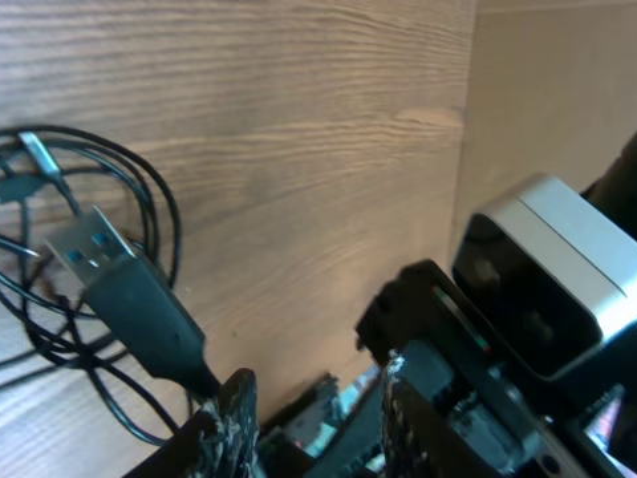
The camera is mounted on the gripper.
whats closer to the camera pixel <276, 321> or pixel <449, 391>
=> pixel <449, 391>
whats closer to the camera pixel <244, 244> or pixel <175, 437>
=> pixel <175, 437>
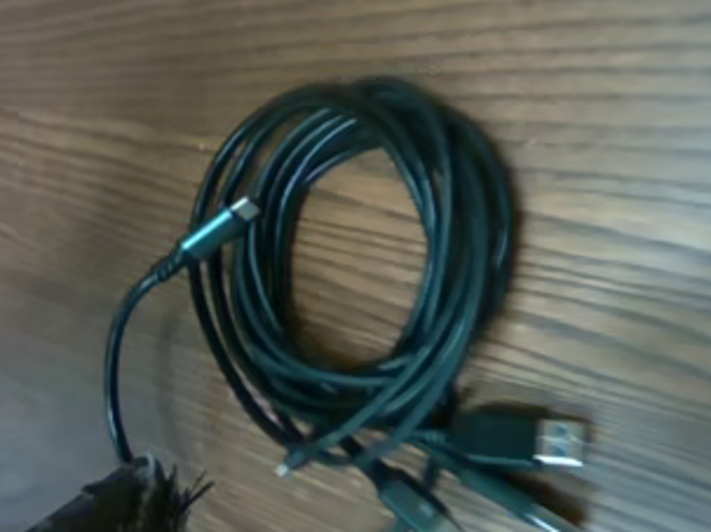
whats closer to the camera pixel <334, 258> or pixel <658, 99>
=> pixel <658, 99>
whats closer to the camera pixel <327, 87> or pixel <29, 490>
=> pixel <327, 87>
